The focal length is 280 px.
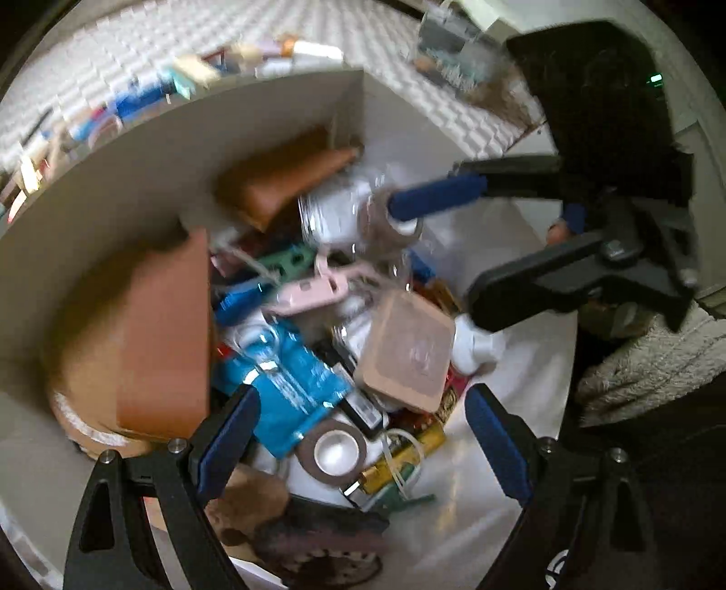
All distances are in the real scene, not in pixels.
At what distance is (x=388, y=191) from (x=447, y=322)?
0.105 m

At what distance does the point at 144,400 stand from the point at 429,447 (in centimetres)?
19.2

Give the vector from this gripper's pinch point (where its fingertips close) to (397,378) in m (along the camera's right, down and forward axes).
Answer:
(0.023, 0.007, 0.039)

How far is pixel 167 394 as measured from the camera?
0.354 feet

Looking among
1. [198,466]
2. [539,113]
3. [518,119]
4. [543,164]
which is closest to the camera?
[198,466]

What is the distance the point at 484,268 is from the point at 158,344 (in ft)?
0.784

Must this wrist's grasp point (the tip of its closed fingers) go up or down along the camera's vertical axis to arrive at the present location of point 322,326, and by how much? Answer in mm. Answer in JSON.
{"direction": "up", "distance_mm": 25}

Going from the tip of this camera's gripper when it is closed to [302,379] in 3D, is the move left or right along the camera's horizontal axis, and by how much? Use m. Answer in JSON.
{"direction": "left", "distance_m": 0.035}

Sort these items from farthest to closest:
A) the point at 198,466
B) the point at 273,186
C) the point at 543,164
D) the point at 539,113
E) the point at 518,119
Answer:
1. the point at 539,113
2. the point at 518,119
3. the point at 273,186
4. the point at 543,164
5. the point at 198,466

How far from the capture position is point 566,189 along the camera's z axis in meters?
0.106

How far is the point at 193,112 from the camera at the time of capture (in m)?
0.089

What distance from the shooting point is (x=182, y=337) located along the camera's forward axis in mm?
120

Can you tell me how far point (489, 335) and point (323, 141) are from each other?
0.200 metres

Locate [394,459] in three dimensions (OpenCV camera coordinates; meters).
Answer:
(0.024, 0.105, 0.178)

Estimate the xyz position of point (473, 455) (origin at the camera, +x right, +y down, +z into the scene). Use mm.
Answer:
(79, 101, 165)

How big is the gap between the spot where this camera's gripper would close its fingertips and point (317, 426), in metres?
0.053

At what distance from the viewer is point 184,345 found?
0.120m

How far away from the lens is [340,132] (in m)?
0.204

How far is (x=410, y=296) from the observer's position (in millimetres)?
192

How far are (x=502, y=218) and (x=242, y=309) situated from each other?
194 millimetres

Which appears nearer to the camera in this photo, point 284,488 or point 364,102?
point 284,488

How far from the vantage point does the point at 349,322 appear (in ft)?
0.631

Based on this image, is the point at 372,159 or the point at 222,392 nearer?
the point at 222,392

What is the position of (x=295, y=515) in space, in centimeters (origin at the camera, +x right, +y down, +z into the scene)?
(-3.7, 11.7, 12.5)

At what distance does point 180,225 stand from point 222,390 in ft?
0.355

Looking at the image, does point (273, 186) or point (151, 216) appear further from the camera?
point (273, 186)

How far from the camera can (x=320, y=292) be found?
167mm
